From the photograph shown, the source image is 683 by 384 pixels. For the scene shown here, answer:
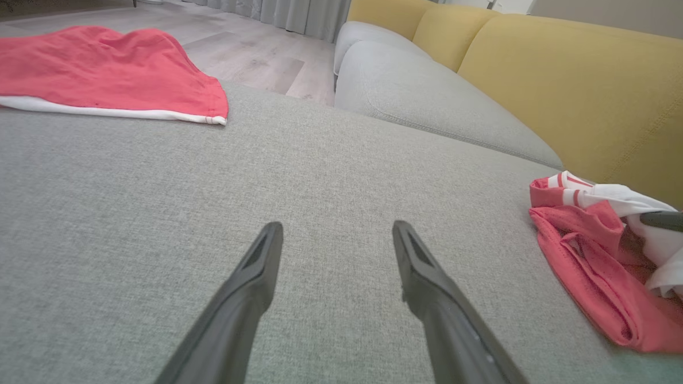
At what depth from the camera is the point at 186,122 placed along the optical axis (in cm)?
26.6

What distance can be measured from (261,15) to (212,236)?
3.93 metres

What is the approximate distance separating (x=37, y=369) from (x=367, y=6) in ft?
10.03

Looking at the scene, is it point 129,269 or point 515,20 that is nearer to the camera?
point 129,269

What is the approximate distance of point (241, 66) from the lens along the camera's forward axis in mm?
1747

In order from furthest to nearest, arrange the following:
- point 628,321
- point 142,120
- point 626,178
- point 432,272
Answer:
point 626,178 → point 142,120 → point 628,321 → point 432,272

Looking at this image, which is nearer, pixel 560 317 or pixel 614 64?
pixel 560 317

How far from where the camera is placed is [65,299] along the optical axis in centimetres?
12.4

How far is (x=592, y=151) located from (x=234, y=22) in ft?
10.70

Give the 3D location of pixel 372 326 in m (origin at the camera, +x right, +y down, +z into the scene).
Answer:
(0.018, 0.077, 0.155)

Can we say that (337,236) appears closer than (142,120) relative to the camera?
Yes

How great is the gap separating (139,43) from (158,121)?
0.457 ft

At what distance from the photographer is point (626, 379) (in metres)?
0.17

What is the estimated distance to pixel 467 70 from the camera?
1491 millimetres

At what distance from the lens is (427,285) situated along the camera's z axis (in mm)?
77

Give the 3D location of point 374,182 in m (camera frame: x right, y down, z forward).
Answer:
(0.031, -0.009, 0.262)

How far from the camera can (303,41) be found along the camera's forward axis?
3.06m

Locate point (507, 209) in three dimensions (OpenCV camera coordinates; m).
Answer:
(0.170, 0.018, 0.288)

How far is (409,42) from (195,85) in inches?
75.89

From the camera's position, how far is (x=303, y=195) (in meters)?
0.22

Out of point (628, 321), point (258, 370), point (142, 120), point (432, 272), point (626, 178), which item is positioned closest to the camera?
point (432, 272)

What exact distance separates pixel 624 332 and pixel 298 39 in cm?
338.3

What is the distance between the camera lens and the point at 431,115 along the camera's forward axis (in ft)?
2.18
